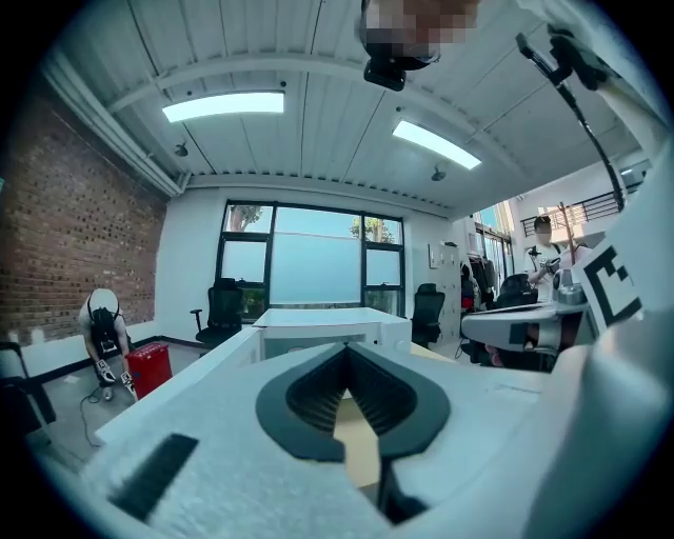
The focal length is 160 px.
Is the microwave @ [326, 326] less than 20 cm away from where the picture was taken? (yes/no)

no

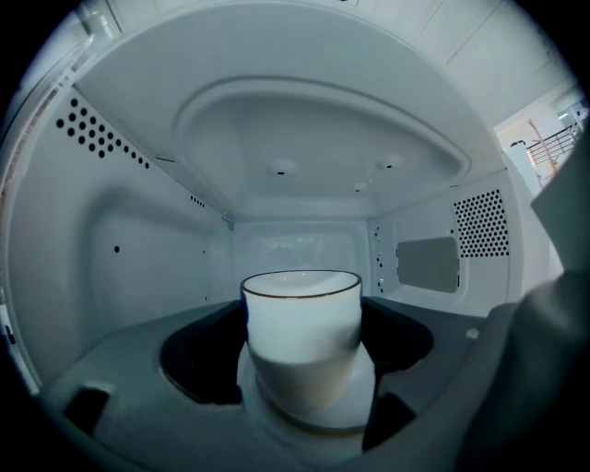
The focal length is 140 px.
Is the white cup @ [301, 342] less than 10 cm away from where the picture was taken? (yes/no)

yes

